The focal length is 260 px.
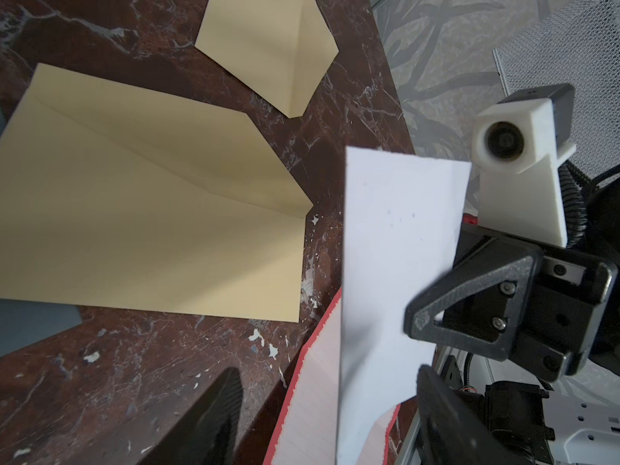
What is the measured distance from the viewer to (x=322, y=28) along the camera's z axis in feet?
1.190

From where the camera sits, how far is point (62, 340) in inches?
6.13

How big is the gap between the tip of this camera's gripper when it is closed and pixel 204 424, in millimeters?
42

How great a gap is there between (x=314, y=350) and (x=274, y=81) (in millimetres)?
289

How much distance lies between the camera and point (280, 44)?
1.089ft

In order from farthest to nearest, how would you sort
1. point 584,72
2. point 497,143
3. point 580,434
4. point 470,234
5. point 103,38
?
point 584,72 → point 580,434 → point 103,38 → point 470,234 → point 497,143

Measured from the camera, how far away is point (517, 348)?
0.145m

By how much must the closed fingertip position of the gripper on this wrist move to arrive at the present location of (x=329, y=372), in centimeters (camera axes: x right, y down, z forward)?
(1.5, 9.1, 18.6)

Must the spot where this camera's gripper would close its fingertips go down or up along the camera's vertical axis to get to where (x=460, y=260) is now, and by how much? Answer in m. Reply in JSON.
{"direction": "up", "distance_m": 0.035}

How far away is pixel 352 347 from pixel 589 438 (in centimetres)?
41.0

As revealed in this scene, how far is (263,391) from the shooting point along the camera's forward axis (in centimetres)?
22.9

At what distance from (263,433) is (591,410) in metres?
0.399

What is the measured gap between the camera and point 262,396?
0.227 m

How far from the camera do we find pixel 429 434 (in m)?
0.081

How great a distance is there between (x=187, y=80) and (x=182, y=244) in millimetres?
138

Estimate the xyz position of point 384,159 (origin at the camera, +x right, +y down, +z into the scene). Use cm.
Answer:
(2.5, -2.3, 8.5)

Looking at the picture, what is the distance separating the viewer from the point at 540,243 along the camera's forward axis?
0.149m

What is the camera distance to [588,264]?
12.8 cm

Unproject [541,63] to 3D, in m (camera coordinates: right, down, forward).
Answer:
(0.438, -0.299, 0.456)

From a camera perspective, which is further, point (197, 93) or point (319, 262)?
point (319, 262)

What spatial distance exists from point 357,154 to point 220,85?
0.236 m

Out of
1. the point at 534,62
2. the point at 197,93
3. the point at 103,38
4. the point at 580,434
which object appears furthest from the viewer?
the point at 534,62

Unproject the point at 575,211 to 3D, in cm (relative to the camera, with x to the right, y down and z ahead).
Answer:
(15.7, -1.2, 14.1)

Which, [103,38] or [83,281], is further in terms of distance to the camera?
[103,38]

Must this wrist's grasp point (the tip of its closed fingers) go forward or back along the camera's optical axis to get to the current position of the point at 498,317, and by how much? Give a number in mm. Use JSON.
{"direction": "forward", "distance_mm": 44}

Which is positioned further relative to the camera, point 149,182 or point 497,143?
point 149,182

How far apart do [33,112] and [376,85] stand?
0.511 m
